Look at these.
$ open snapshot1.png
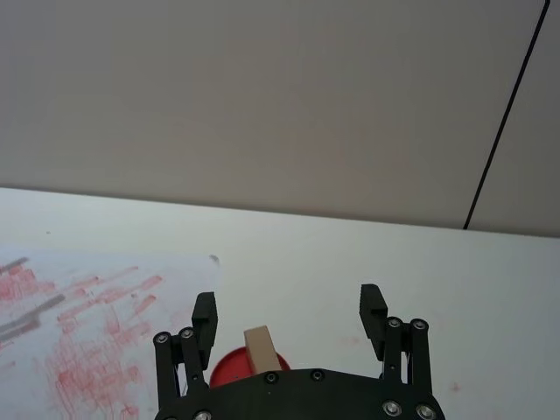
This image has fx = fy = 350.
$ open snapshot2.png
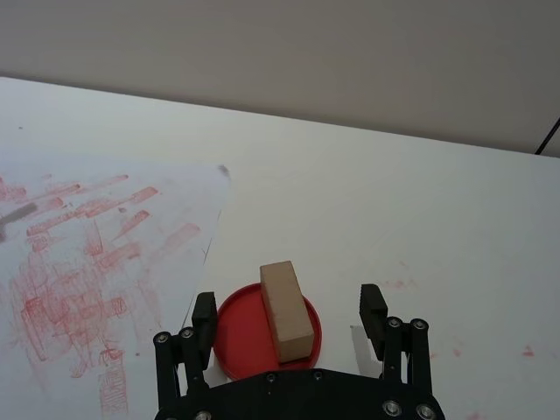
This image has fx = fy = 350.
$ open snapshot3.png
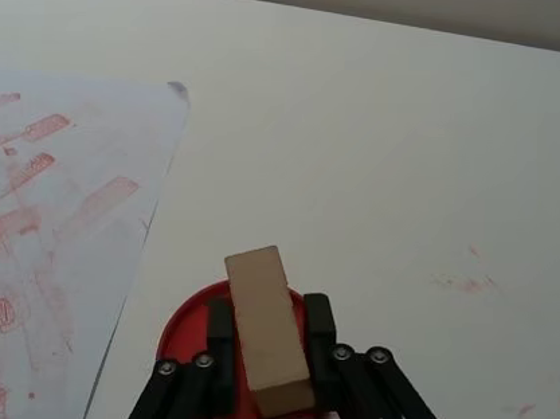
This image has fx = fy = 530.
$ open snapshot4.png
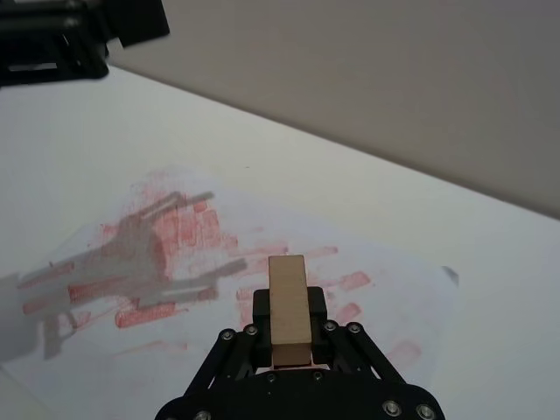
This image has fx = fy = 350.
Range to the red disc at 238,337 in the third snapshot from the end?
About 19.7 cm
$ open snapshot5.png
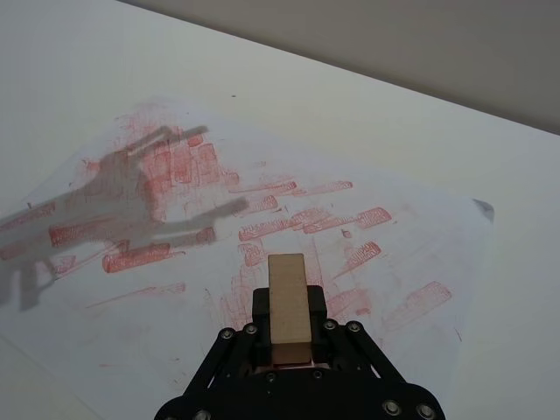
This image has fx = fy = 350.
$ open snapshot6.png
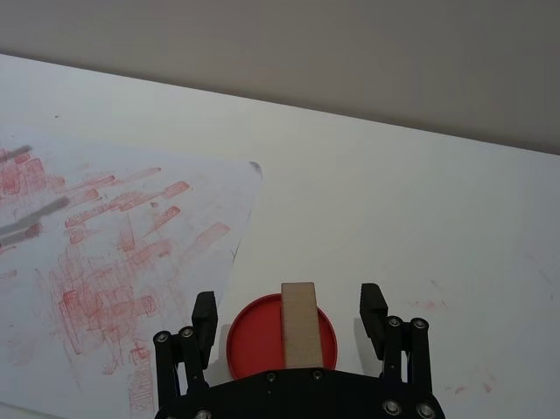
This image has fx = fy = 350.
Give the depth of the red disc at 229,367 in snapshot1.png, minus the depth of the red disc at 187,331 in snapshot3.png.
8.4 cm
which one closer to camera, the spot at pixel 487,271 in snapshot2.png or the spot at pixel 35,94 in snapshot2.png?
The spot at pixel 487,271 in snapshot2.png
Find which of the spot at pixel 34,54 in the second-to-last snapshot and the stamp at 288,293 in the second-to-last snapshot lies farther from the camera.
The spot at pixel 34,54 in the second-to-last snapshot
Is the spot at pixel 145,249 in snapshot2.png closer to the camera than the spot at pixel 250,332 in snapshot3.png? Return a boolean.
False
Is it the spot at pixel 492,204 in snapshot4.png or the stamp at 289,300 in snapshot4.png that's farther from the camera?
The spot at pixel 492,204 in snapshot4.png
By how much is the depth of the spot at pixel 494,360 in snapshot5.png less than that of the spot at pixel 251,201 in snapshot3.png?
7.5 cm
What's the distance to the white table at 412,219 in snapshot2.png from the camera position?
About 28.0 cm
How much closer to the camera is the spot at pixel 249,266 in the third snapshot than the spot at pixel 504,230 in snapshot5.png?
4.1 cm
